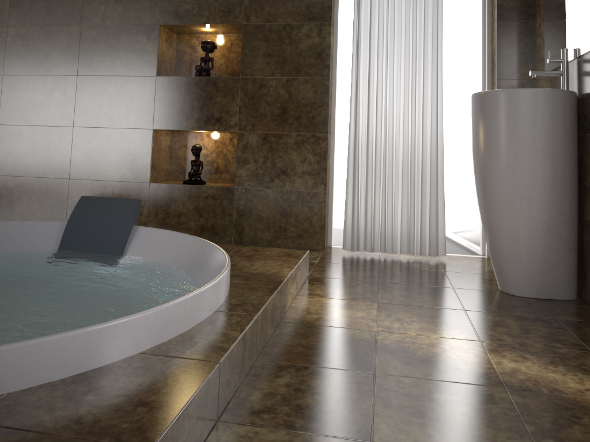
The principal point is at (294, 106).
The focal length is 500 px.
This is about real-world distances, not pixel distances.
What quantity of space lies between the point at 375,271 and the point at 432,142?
2.80 ft

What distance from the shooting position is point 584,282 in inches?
83.9

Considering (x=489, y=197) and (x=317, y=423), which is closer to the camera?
(x=317, y=423)

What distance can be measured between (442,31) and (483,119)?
937 mm

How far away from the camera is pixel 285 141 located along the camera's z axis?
316 cm

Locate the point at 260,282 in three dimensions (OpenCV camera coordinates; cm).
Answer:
(-12, 63, 178)

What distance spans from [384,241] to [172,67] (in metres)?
1.90

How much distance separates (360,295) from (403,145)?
3.65 ft

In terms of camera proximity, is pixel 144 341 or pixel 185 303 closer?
pixel 144 341

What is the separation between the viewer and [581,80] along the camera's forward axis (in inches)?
87.1

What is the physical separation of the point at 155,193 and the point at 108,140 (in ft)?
1.64

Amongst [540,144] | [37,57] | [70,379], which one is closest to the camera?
[70,379]

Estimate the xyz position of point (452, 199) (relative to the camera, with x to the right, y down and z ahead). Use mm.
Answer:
(1180, 703, 3742)

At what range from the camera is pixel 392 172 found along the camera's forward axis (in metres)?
2.97

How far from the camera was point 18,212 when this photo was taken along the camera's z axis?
3440mm

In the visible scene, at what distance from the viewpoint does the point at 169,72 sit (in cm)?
355

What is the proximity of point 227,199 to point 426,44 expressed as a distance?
157 cm

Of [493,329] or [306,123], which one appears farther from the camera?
[306,123]

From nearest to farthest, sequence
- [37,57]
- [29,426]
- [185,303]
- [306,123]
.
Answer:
[29,426]
[185,303]
[306,123]
[37,57]

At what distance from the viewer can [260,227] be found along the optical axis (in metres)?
3.13

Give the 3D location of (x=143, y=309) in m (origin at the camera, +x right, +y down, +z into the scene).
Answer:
(-0.48, 0.64, 1.56)

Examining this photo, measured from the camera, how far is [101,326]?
1062mm

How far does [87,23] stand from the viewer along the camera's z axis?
11.4 ft
